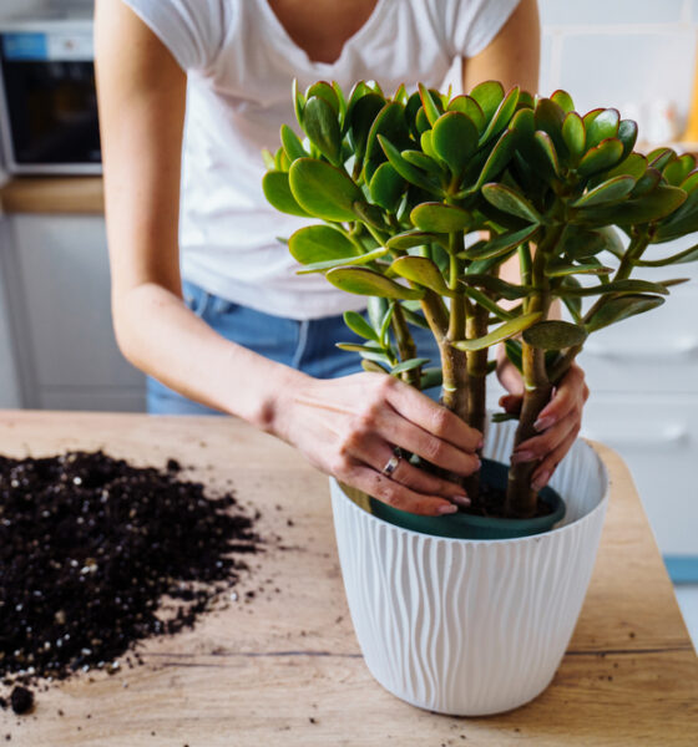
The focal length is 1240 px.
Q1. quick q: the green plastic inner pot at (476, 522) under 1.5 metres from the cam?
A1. Yes

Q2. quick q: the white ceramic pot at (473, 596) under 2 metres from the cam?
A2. Yes

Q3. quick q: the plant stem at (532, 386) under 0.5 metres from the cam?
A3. No

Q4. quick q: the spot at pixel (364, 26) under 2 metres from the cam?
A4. Yes

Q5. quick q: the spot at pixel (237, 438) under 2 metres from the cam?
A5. Yes

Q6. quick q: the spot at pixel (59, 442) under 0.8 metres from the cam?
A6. No

